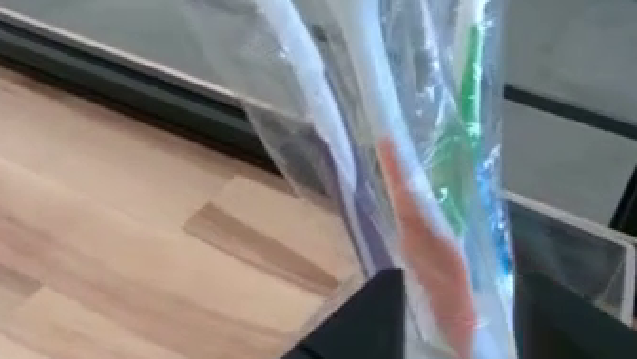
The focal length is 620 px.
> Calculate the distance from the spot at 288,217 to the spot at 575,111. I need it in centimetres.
about 166.1cm
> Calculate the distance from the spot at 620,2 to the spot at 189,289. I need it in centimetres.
about 244.2cm
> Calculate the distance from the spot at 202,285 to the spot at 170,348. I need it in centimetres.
about 2.9cm
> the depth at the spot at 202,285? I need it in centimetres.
about 24.9cm
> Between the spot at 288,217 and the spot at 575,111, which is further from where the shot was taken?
the spot at 575,111
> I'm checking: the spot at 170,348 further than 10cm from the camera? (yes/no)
yes
